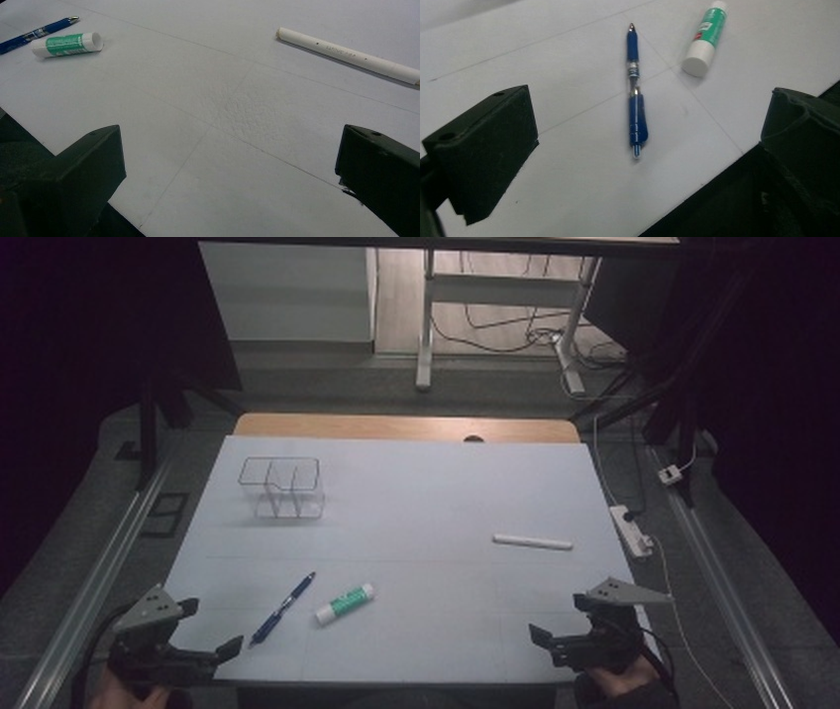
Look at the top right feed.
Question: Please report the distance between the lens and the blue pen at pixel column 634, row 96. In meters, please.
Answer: Depth: 0.209 m.

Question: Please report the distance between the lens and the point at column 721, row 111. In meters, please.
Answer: Depth: 0.219 m.

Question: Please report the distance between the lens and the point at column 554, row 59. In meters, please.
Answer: Depth: 0.224 m.

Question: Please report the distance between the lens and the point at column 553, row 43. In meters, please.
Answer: Depth: 0.232 m.

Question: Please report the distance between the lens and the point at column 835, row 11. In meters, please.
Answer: Depth: 0.311 m.

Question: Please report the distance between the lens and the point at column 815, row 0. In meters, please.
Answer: Depth: 0.317 m.

